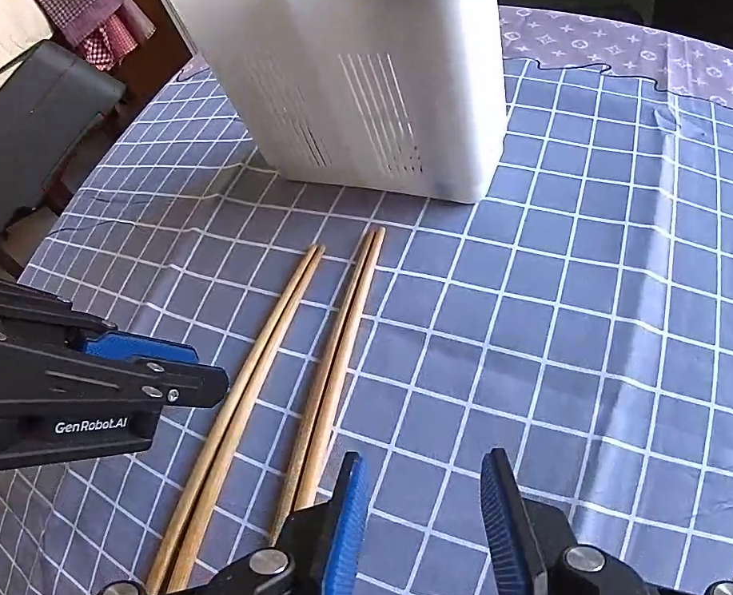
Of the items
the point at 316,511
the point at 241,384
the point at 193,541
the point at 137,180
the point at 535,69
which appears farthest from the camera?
the point at 137,180

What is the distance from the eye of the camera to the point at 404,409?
0.205 meters

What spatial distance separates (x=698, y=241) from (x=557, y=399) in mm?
114

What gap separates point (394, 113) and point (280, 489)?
0.567 ft

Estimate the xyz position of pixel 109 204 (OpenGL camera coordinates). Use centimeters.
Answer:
(-20.9, 8.0, -35.8)

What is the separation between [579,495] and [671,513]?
1.56 inches

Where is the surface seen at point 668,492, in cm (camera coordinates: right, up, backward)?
(11.7, -7.4, -15.5)

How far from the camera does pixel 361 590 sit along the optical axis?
0.560 feet

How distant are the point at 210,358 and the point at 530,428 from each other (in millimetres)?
162

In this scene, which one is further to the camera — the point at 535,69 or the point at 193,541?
the point at 535,69

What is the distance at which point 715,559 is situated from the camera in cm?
13.5

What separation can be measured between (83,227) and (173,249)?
0.410ft

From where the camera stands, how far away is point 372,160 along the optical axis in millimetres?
247

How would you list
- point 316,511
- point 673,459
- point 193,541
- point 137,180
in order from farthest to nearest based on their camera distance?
1. point 137,180
2. point 193,541
3. point 673,459
4. point 316,511

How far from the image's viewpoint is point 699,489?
15.1 cm

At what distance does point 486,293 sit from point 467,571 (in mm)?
122

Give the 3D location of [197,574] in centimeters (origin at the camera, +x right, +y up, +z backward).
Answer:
(-8.1, -12.4, -19.1)

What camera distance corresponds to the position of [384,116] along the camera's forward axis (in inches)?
8.39

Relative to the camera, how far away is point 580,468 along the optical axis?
0.561ft

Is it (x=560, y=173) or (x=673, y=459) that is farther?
(x=560, y=173)

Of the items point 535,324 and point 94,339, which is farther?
point 535,324

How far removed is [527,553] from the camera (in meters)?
0.074

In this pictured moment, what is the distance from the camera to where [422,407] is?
20.3cm
